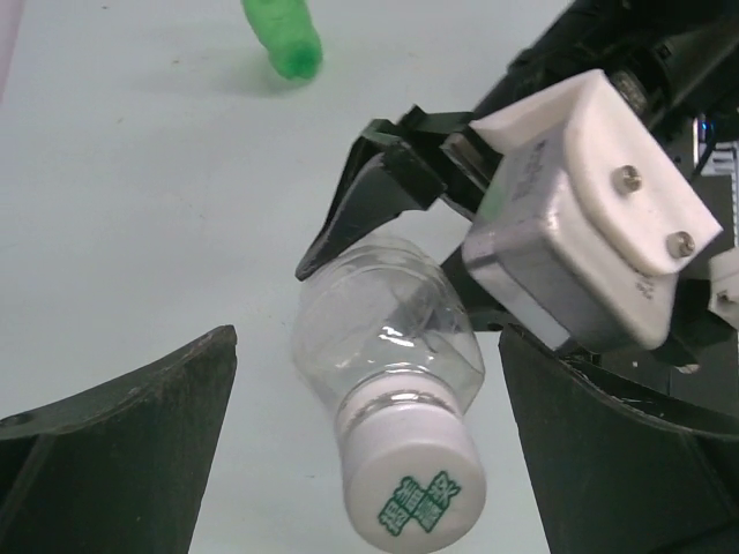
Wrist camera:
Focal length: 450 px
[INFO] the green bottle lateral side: left
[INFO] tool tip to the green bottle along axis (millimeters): 396
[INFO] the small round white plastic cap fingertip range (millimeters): 66
